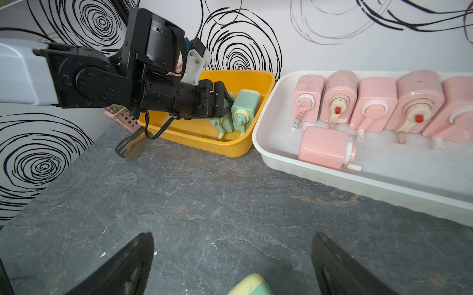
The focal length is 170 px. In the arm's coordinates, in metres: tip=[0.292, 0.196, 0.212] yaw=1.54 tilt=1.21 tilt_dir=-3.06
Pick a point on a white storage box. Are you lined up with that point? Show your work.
White storage box: pixel (411, 176)
Going straight down, the gripper lands at: (270, 279)
Error right in the picture ≈ 0.245 m
Error up in the picture ≈ 0.124 m
Picture right, in the arm's axes = (cos(yaw), sin(yaw)) = (cos(1.54), sin(1.54)) = (0.031, 1.000)
Picture up, in the arm's axes = (-sin(yaw), cos(yaw)) = (-1.000, 0.031)
Move = error right × picture right + error up × picture up = 0.245 × (0.031, 1.000) + 0.124 × (-1.000, 0.031) = (-0.116, 0.249) m
New position = tip + move = (0.292, 0.196) + (-0.116, 0.249) = (0.176, 0.445) m
Length of the move = √((-0.116)² + 0.249²) = 0.275 m
Lined up (within 0.02 m)? 0.275 ≥ 0.02, so no
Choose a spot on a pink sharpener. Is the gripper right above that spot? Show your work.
Pink sharpener: pixel (377, 101)
Going straight down, the gripper lands at: (270, 279)
Error right in the picture ≈ 0.220 m
Error up in the picture ≈ 0.220 m
Picture right, in the arm's axes = (cos(yaw), sin(yaw)) = (cos(1.54), sin(1.54)) = (0.031, 1.000)
Picture up, in the arm's axes = (-sin(yaw), cos(yaw)) = (-1.000, 0.031)
Move = error right × picture right + error up × picture up = 0.220 × (0.031, 1.000) + 0.220 × (-1.000, 0.031) = (-0.213, 0.227) m
New position = tip + move = (0.292, 0.196) + (-0.213, 0.227) = (0.079, 0.423) m
Length of the move = √((-0.213)² + 0.227²) = 0.311 m
Lined up (within 0.02 m)? 0.311 ≥ 0.02, so no
